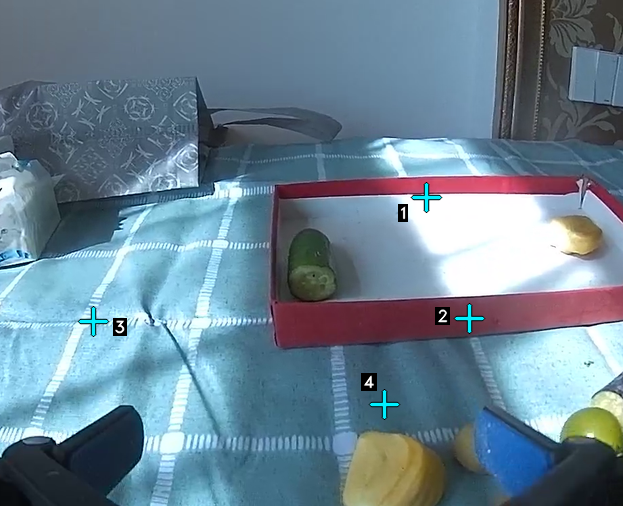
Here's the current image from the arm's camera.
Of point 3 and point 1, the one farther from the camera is point 1.
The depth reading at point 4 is 0.264 m.
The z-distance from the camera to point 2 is 0.298 m.
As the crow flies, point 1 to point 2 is 0.186 m.
